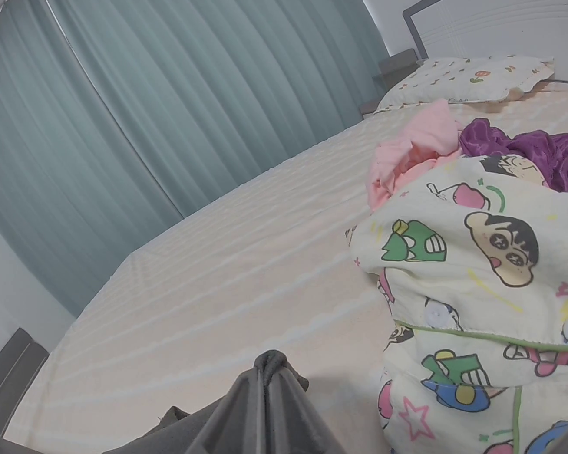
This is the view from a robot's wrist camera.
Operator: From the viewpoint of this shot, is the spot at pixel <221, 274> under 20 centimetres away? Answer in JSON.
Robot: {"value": false}
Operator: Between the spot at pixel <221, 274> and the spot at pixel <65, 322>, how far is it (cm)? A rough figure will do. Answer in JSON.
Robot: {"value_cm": 243}
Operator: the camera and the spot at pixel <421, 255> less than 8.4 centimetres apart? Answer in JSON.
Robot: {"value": false}
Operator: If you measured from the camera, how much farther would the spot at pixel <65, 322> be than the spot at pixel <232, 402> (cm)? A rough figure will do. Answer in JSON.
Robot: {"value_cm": 141}
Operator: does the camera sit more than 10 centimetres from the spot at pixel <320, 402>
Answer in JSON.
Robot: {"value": true}
